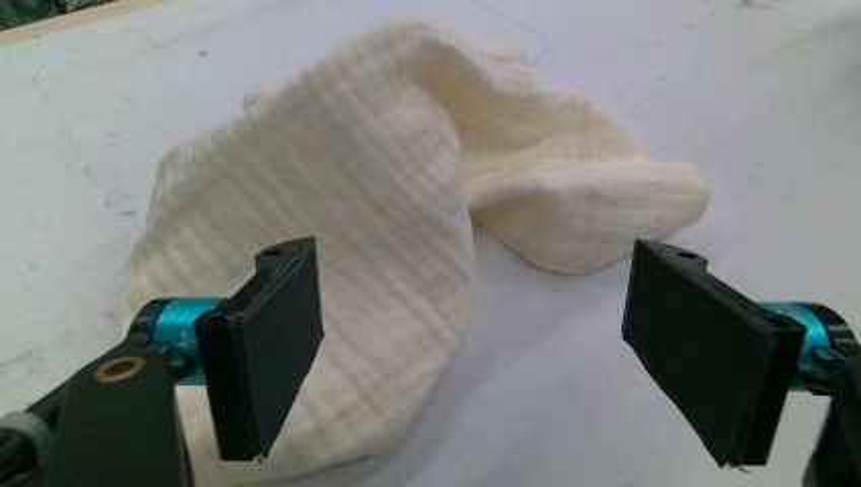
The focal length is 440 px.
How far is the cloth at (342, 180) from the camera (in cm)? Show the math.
Physical size ≈ 10.3 cm
Opposite edges: (273, 87), (458, 339)
Apparent size = √((458 - 273)² + (339 - 87)²) = 313 px
Depth = focal length × physical size / apparent size = 440 × 10.3 / 313 = 14.5 cm
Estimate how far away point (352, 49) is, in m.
0.14
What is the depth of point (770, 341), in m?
0.06
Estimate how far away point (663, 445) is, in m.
0.14
